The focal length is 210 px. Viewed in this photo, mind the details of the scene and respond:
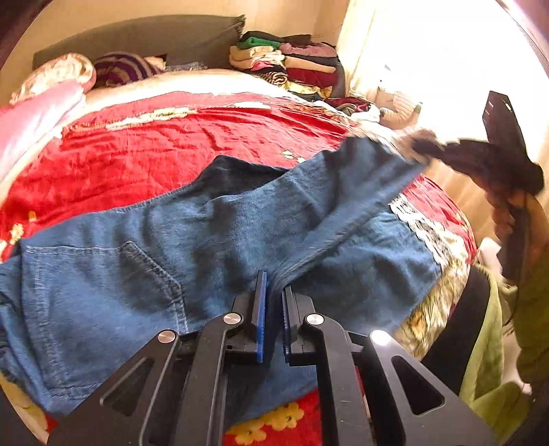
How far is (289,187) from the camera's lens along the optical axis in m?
0.196

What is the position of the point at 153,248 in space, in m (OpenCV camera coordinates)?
(-0.085, 0.016, 0.133)

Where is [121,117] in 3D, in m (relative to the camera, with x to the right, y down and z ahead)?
(-0.353, -0.254, 0.350)

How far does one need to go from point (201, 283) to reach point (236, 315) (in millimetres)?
60

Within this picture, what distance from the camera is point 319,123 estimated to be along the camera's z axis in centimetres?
45.5

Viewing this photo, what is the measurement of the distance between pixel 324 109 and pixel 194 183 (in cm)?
52.9

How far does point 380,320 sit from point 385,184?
124 mm

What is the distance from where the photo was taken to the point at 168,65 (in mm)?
1245

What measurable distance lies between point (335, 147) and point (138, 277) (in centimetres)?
39.8

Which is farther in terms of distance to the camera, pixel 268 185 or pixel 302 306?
pixel 268 185

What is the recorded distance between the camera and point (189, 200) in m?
0.179

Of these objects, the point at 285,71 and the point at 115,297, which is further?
the point at 285,71

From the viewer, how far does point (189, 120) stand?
0.343m

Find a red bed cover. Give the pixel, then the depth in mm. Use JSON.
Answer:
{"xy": [171, 151], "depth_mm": 256}

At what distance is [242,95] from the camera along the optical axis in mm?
575

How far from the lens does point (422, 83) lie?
1.157m

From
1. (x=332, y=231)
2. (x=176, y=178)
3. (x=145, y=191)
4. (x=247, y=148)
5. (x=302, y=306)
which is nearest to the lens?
(x=302, y=306)

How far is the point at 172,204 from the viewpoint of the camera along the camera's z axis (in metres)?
0.172
